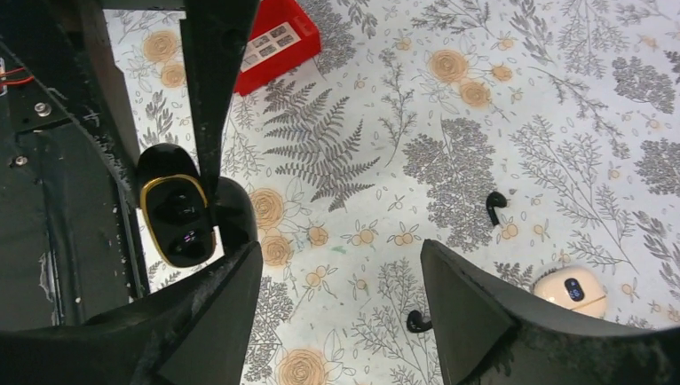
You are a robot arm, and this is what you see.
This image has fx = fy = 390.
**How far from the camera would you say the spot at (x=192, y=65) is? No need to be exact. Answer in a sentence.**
Its depth is about 12 centimeters.

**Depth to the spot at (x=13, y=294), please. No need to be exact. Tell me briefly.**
Close to 33 centimeters.

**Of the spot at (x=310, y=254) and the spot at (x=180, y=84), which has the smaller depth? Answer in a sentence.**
I'd say the spot at (x=310, y=254).

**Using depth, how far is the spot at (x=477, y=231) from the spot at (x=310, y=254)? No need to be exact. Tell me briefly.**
Straight line: 15 centimeters.

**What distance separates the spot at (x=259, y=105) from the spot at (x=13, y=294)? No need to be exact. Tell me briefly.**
Looks like 28 centimeters.

